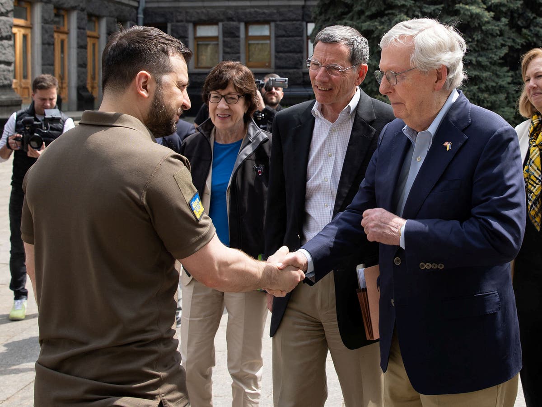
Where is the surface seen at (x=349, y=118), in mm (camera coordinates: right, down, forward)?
(422, -456, 3473)

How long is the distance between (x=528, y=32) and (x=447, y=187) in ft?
39.8

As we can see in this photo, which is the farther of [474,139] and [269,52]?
[269,52]

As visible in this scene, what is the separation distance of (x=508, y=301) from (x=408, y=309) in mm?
388

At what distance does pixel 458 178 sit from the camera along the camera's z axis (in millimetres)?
2461

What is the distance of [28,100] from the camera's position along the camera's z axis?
715 inches

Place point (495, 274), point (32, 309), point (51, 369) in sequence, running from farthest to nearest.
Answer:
1. point (32, 309)
2. point (495, 274)
3. point (51, 369)

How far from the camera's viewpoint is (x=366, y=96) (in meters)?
3.54

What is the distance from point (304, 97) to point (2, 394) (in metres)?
18.7

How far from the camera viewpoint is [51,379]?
82.7 inches

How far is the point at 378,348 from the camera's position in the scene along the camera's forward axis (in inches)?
132

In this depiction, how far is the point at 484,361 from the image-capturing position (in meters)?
2.46

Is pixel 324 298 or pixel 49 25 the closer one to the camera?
pixel 324 298

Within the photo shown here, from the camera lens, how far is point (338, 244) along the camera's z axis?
3.08 metres

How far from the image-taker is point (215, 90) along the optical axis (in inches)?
165

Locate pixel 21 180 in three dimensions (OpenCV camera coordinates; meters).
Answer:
(-2.33, -0.21, 6.02)

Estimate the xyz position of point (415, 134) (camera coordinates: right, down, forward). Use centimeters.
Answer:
(62, -30, 276)

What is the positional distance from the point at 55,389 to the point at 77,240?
0.49m

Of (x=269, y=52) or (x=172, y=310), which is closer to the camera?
(x=172, y=310)

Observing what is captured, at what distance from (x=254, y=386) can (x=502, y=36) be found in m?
11.4

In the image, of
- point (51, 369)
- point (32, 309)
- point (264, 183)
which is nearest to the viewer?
point (51, 369)

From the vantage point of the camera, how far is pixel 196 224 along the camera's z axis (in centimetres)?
216

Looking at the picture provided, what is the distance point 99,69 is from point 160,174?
20553 mm
